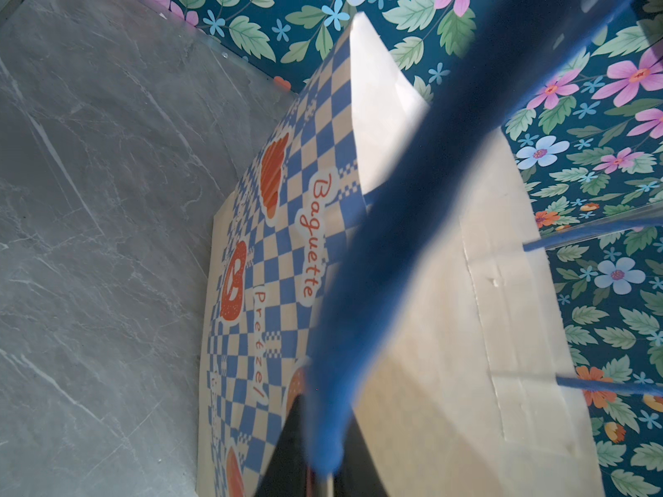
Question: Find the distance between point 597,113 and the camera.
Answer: 50.0 centimeters

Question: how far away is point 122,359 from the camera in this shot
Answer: 26.7 centimeters

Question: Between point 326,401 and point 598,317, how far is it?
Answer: 99.2 centimeters

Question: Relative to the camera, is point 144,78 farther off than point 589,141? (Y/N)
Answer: N

